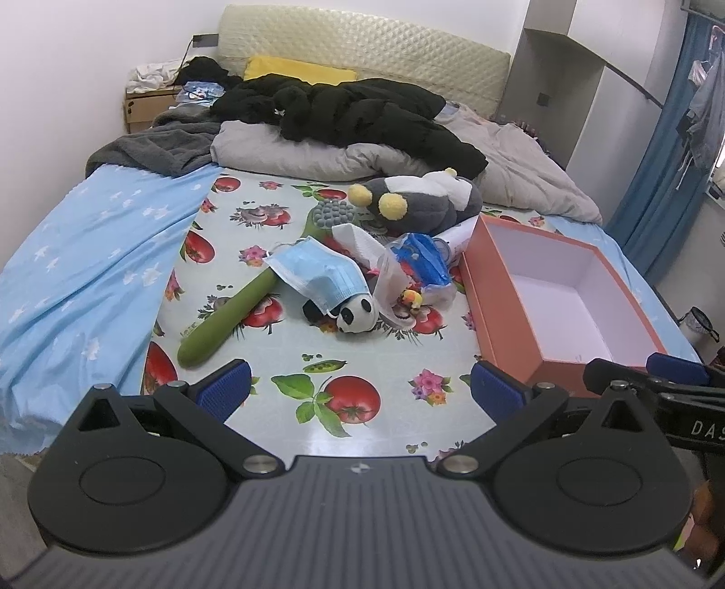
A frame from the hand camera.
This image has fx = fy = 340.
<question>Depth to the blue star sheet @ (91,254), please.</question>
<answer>0.477 m</answer>
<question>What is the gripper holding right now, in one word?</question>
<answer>Nothing</answer>
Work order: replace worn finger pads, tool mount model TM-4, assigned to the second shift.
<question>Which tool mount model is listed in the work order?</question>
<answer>The tool mount model listed is TM-4.</answer>
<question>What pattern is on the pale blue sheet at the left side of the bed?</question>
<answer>White stars</answer>
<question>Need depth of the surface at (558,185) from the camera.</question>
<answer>1.082 m</answer>
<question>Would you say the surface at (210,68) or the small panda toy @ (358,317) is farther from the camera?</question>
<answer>the surface at (210,68)</answer>
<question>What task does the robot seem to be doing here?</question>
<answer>It seems to be tidying the items on the bed into an open box.</answer>
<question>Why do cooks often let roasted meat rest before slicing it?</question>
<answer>Resting helps the meat hold on to its juices when it is cut.</answer>
